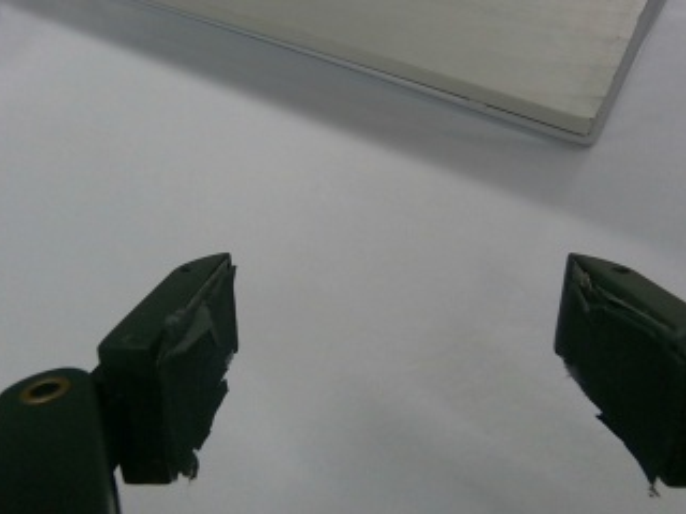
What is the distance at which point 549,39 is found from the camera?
0.799 ft

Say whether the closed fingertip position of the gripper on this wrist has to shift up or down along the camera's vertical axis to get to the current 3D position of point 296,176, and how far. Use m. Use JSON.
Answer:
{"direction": "up", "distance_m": 0.046}

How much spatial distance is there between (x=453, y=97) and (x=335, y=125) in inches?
2.49

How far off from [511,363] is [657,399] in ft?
0.333

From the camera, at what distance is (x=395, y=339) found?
0.181m

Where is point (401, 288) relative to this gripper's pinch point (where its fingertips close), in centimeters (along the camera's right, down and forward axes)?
(1.2, 0.6, 8.0)

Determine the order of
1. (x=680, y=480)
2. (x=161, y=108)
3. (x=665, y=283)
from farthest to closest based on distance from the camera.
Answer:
(x=161, y=108)
(x=665, y=283)
(x=680, y=480)

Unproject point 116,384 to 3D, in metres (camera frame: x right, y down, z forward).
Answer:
(-0.032, 0.018, 0.066)

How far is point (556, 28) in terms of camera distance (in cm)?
24.8

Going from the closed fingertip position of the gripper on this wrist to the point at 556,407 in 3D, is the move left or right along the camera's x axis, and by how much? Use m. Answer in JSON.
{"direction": "right", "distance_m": 0.062}

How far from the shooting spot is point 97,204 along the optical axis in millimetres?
238

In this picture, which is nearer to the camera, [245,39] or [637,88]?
[637,88]

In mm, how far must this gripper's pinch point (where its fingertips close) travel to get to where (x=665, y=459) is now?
62

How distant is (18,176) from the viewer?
255mm

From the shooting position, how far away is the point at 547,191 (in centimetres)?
20.8

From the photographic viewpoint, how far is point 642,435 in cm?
7.5

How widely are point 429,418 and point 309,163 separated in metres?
0.135

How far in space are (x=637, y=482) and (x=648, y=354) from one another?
10.2 centimetres

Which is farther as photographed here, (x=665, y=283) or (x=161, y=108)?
(x=161, y=108)

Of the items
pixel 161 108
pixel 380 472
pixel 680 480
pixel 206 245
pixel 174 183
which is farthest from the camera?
pixel 161 108

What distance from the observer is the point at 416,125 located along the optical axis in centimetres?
24.1

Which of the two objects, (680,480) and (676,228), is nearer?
(680,480)

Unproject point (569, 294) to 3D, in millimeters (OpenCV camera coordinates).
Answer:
(46, 8, 94)

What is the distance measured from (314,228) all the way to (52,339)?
0.394ft

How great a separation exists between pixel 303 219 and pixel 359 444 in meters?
0.102

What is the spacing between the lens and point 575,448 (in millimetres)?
152

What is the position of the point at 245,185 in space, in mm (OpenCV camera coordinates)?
(-48, -36, 233)
